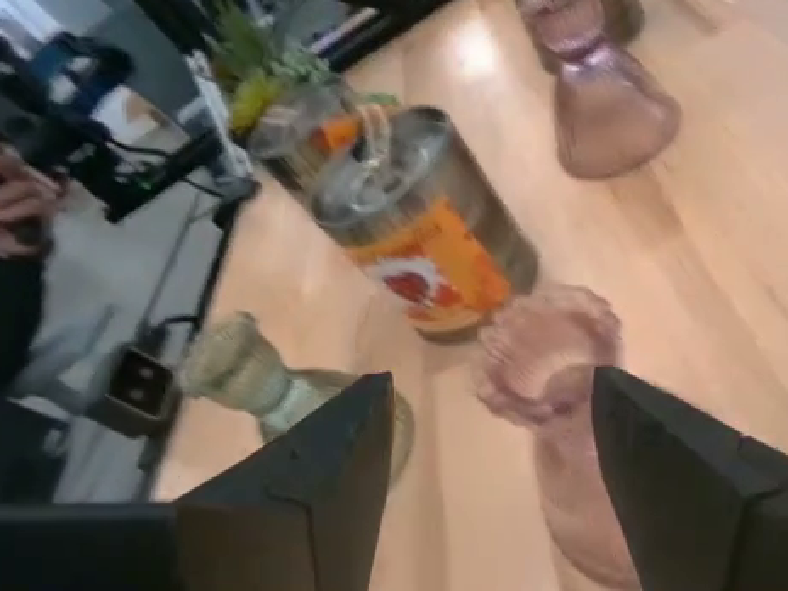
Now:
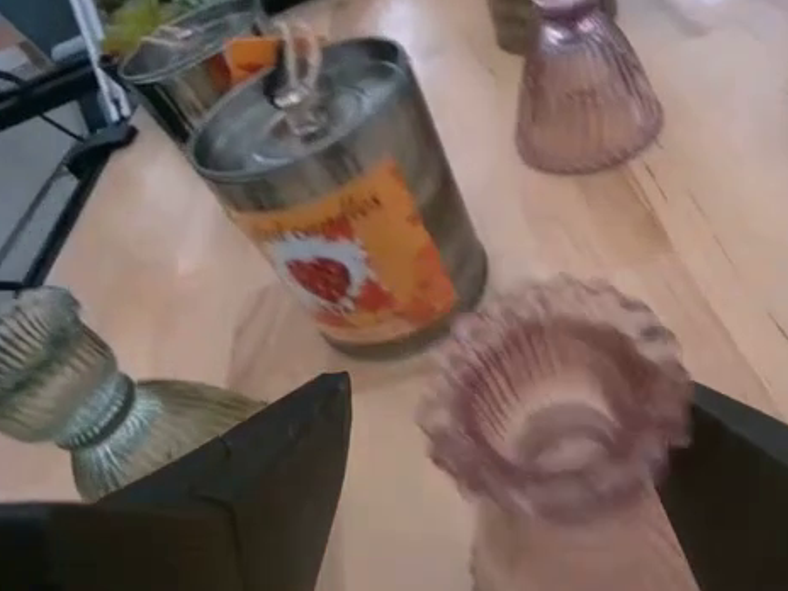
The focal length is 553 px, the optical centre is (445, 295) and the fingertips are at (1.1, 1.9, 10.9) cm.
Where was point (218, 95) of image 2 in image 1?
[321, 160]
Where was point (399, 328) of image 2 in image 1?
[469, 317]
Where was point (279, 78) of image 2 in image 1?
[362, 145]
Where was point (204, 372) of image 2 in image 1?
[335, 362]
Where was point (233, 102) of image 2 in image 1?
[333, 167]
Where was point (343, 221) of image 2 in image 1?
[417, 245]
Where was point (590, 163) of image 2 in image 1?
[617, 168]
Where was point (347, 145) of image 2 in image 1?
[413, 191]
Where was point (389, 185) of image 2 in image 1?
[446, 215]
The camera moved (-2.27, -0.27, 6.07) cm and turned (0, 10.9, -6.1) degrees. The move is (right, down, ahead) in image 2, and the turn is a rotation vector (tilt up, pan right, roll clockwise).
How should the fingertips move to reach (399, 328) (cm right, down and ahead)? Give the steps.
In image 1: (469, 317)
Lens distortion: small
Without the rotation = (469, 317) rotated by (0, -10.9, 6.1) degrees = (361, 314)
Disparity in x = 361 - 399 = -38 px
Pixels from centre = 361 - 445 = -84 px
Depth = (focal length · move right - pixels from centre · move ahead) / disparity = (553 · (-2.27) - (-84) · 6.07) / (-38) = (-1255.31 - (-509.88)) / (-38) = -745.43 / (-38) = 19.6 cm
Right of the camera = (x - centre x) · depth / focal length = (399 - 445) · 19.6 / 553 = -1.6 cm
Down from the camera = (y - centre y) · depth / focal length = (328 - 295) · 19.6 / 553 = 1.2 cm
From the fingertips = (right, down, depth) - fingertips = (-1.6, 1.2, 19.6) - (1.1, 1.9, 10.9) = (-2.7, -0.7, 8.7) cm
Between the fingers? no
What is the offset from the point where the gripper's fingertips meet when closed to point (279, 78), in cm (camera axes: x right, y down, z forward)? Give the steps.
In image 1: (362, 145)
Lens distortion: small
Without the rotation = (362, 145) rotated by (0, -10.9, 6.1) degrees = (268, 124)
Disparity in y = 124 - 78 = 46 px
Pixels from centre = 124 - 295 = -171 px
Depth = (focal length · move down - pixels from centre · move ahead) / disparity = (553 · (-0.27) - (-171) · 6.07) / 46 = (-149.31 - (-1037.97)) / 46 = 888.66 / 46 = 19.3 cm
Right of the camera = (x - centre x) · depth / focal length = (279 - 445) · 19.3 / 553 = -5.8 cm
Down from the camera = (y - centre y) · depth / focal length = (78 - 295) · 19.3 / 553 = -7.6 cm
From the fingertips = (right, down, depth) - fingertips = (-5.8, -7.6, 19.3) - (1.1, 1.9, 10.9) = (-6.9, -9.5, 8.4) cm
Between the fingers? no
